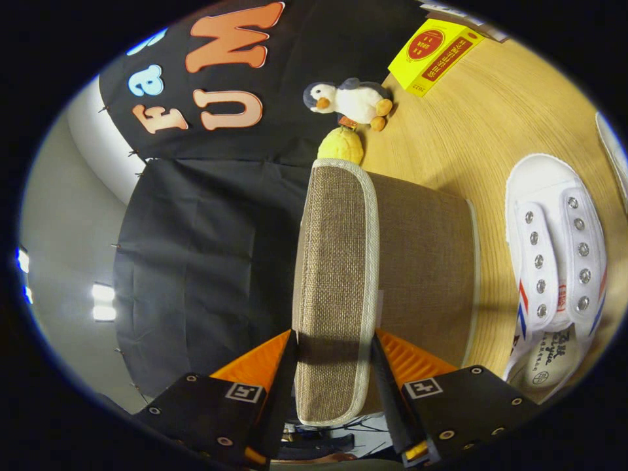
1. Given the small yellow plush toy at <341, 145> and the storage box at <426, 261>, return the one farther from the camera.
the small yellow plush toy
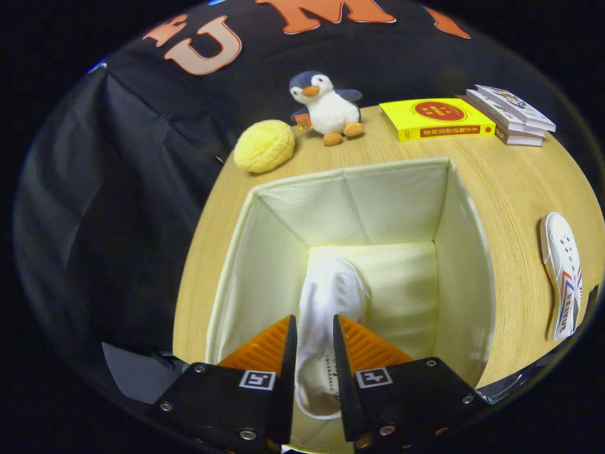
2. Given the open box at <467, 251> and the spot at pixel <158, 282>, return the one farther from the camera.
the spot at pixel <158, 282>
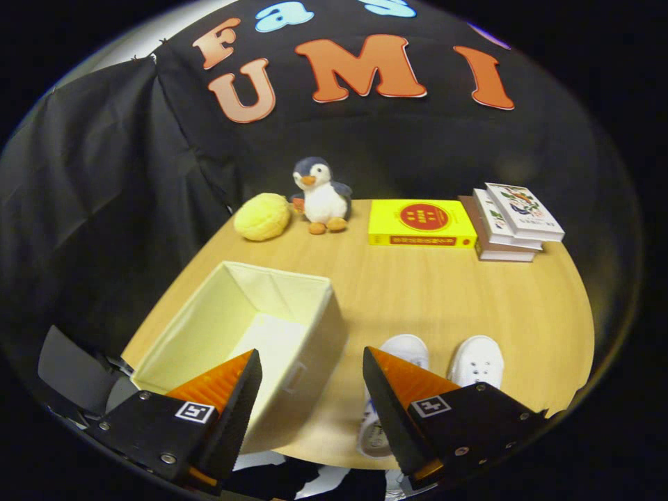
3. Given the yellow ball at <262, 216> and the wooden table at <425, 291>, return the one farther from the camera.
the yellow ball
